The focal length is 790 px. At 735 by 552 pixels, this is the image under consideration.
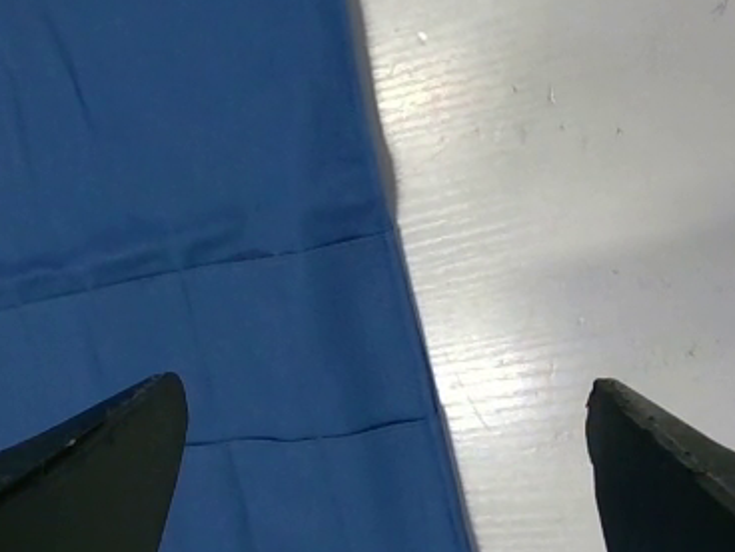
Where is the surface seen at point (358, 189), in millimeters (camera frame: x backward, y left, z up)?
(-259, 3, 28)

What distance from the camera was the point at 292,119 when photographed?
0.262 metres

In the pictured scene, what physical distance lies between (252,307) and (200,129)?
0.064 m

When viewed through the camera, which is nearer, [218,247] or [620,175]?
[620,175]

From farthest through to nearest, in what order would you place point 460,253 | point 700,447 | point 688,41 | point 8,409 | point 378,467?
1. point 8,409
2. point 378,467
3. point 460,253
4. point 688,41
5. point 700,447

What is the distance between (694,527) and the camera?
89 millimetres

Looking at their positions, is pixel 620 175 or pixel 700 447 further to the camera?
pixel 620 175

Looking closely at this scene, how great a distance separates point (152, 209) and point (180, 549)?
0.454 ft

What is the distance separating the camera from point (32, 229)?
0.311m

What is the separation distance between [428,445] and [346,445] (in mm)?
31

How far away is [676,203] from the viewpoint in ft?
0.745

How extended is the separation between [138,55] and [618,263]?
0.580ft

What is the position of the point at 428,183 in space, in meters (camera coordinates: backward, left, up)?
(-0.252, -0.020, 0.030)

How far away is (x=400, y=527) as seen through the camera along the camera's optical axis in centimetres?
28.0

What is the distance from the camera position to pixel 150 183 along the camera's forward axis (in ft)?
0.943

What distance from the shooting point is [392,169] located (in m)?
0.256

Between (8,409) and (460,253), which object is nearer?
(460,253)

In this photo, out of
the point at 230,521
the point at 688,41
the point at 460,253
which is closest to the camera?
the point at 688,41

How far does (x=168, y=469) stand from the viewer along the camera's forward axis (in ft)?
0.466

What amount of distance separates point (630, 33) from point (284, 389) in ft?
0.540

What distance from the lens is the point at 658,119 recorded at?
224 mm

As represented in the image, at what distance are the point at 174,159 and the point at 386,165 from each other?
3.10 inches

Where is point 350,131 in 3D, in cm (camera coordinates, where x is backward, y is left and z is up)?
(-25.5, 0.5, 4.7)
